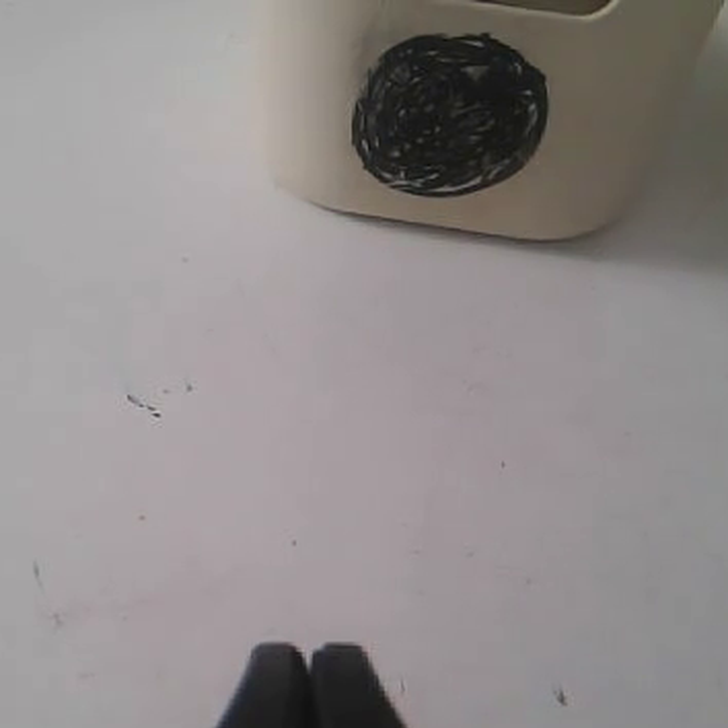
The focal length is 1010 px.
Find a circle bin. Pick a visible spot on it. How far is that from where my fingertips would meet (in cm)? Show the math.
Where the fingertips would meet: at (306, 717), depth ≈ 12.0 cm
Circle bin: at (484, 116), depth ≈ 26.8 cm
Ahead = object depth − fingertip depth = 26.8 − 12.0 = 14.8 cm
Right of the fingertips ≈ 4.9 cm
Down from the fingertips ≈ -11.9 cm
Total distance = √(ahead² + right² + down²) = √(14.8² + 4.9² + (-11.9)²) = 19.6 cm
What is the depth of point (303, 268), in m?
0.304
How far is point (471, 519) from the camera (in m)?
0.247
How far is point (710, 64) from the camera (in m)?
0.395
